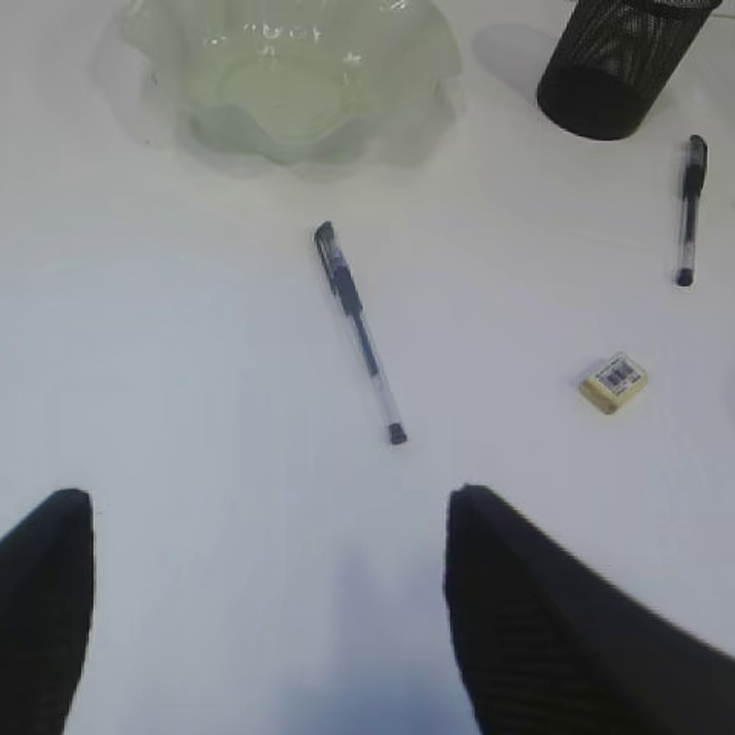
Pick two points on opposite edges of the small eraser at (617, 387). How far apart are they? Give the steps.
True size ~ 2.3 cm
Opposite edges: (599, 366), (628, 399)
Size in the image = sqrt((628 - 599)**2 + (399 - 366)**2) = 44 px
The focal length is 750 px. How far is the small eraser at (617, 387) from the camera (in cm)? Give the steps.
Depth = focal length * true size / size in the image = 750 * 2.3 / 44 = 39.2 cm
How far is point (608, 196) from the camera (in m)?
0.514
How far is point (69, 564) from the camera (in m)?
0.106
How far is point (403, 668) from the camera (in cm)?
32.7
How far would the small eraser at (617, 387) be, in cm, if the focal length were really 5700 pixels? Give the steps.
Depth = focal length * true size / size in the image = 5700 * 2.3 / 44 = 298.0 cm
